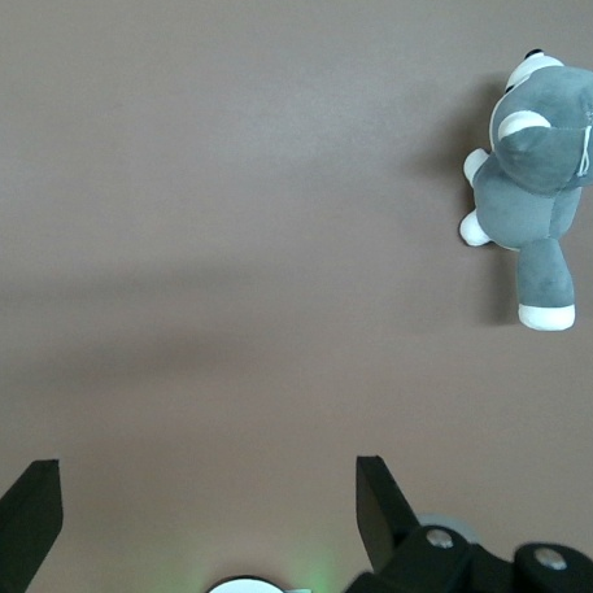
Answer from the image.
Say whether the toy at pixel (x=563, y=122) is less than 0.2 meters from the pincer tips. Nope
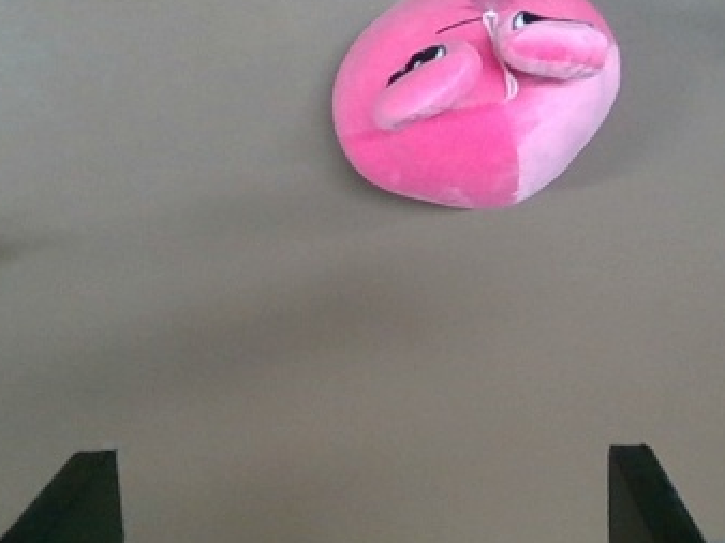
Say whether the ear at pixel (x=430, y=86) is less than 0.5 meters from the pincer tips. Yep
